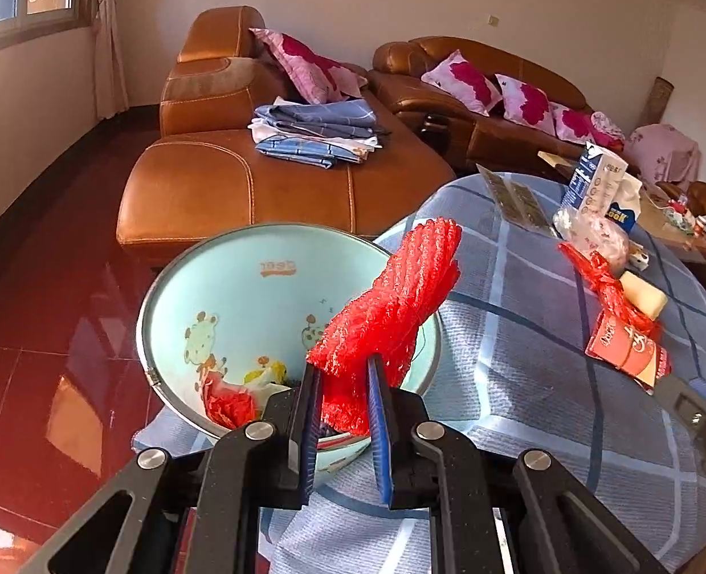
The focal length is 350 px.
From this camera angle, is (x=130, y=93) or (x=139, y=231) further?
(x=130, y=93)

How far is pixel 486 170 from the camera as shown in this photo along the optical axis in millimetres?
452

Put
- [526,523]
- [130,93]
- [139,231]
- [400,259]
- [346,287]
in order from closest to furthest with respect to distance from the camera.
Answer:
[526,523] → [400,259] → [346,287] → [139,231] → [130,93]

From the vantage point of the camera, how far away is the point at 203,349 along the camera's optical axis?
334mm

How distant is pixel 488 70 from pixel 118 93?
2681 mm

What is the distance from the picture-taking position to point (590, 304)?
310 millimetres

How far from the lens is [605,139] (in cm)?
216.0

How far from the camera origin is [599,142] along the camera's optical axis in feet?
7.194

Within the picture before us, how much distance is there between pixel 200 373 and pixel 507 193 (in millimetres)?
436

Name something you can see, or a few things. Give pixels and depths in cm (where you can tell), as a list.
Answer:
- red foam net sleeve (394, 302)
- brown leather sofa (229, 177): 83.8 cm
- red tiled floor (29, 331)
- pale blue cartoon-printed basin (229, 297): 33.8 cm

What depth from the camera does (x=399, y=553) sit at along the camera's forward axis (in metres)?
0.204

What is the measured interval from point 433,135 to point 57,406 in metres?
2.028

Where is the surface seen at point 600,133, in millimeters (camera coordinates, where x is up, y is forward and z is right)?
(1237, 2159, 2047)

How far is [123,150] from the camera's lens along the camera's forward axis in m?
1.690

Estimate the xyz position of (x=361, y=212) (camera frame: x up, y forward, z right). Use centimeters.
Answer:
(18.9, 87.9, 2.2)

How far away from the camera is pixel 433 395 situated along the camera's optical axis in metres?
0.257

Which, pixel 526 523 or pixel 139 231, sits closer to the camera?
pixel 526 523

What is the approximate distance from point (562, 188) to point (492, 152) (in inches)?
61.06
